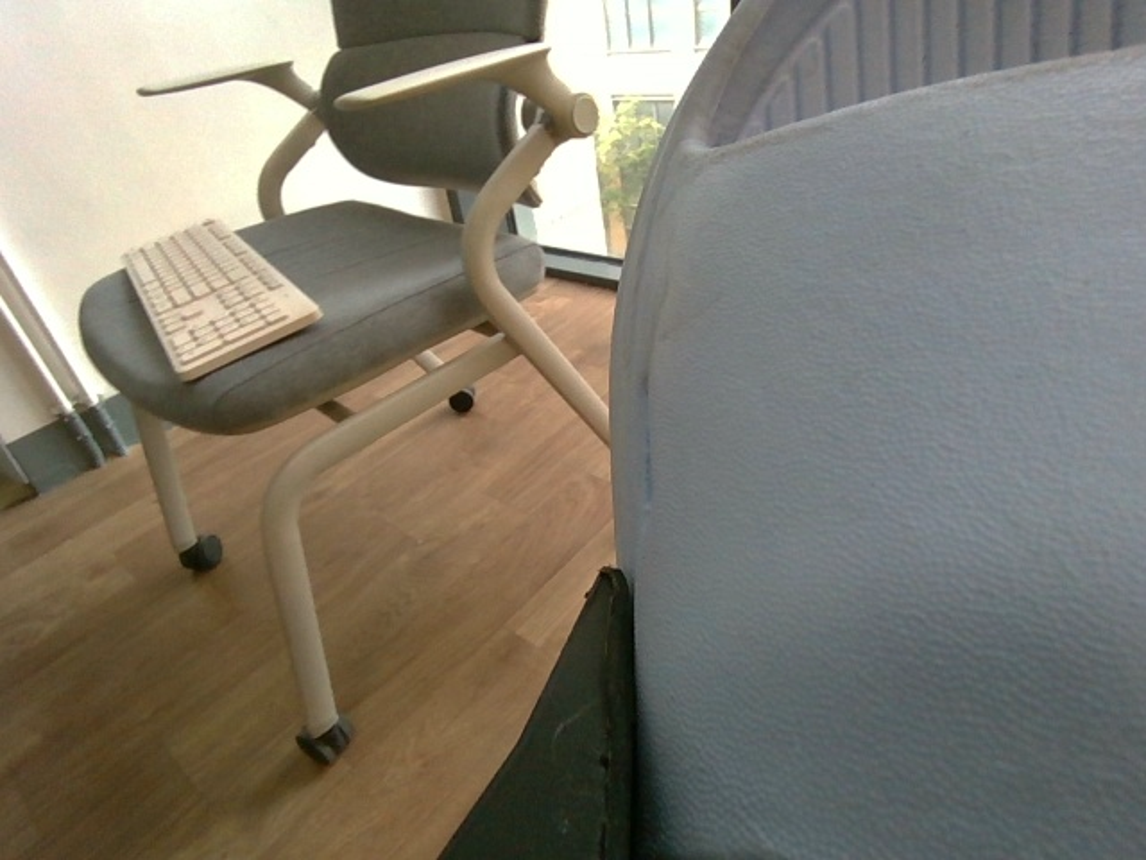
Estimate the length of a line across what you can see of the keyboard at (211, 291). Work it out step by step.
Real span ~ 12.1 cm
Endpoints: (151, 321), (269, 264)
Span in the image = sqrt((269 - 151)**2 + (321 - 264)**2) = 131 px
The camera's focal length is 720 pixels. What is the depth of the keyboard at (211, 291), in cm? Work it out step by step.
Distance = focal length * real span / span in the image = 720 * 12.1 / 131 = 66.5 cm
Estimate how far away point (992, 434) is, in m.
0.061
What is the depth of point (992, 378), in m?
0.061
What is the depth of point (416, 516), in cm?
104.9
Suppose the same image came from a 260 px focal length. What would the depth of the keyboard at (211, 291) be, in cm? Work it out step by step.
Distance = focal length * real span / span in the image = 260 * 12.1 / 131 = 24.0 cm
